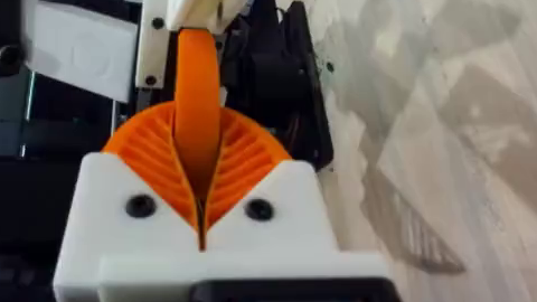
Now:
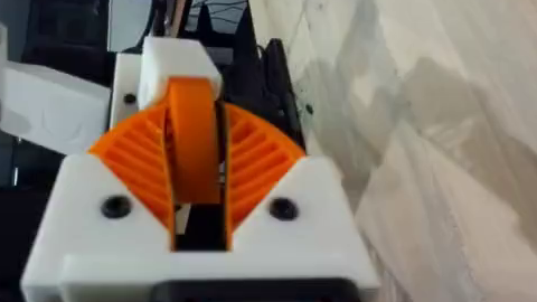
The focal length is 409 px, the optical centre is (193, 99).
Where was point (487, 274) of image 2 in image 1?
[507, 203]
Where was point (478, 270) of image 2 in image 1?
[498, 200]
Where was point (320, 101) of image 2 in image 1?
[342, 58]
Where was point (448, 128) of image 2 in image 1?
[475, 67]
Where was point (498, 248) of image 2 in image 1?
[520, 177]
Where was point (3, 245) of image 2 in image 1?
[13, 214]
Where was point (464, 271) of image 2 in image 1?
[484, 203]
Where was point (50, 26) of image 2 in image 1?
hidden
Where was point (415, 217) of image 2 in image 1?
[436, 158]
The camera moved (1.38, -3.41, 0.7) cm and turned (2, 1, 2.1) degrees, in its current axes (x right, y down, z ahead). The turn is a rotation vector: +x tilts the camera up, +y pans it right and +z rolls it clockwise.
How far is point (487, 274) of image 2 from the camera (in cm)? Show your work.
Match in image 1: (507, 203)
Lens distortion: small
Corrected for the turn = (507, 203) rotated by (-2, -1, -2.1) degrees = (502, 205)
Disparity in y = 205 - 274 = -69 px
Pixels from centre = 205 - 99 = 106 px
Depth = (focal length * move down - pixels from centre * move ahead) / disparity = (409 * (-3.41) - 106 * 0.7) / (-69) = (-1394.69 - 74.2) / (-69) = -1468.89 / (-69) = 21.3 cm
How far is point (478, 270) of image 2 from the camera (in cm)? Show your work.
Match in image 1: (498, 200)
Lens distortion: small
Corrected for the turn = (498, 200) rotated by (-2, -1, -2.1) degrees = (493, 203)
Disparity in y = 203 - 270 = -67 px
Pixels from centre = 203 - 99 = 104 px
Depth = (focal length * move down - pixels from centre * move ahead) / disparity = (409 * (-3.41) - 104 * 0.7) / (-67) = (-1394.69 - 72.8) / (-67) = -1467.49 / (-67) = 21.9 cm
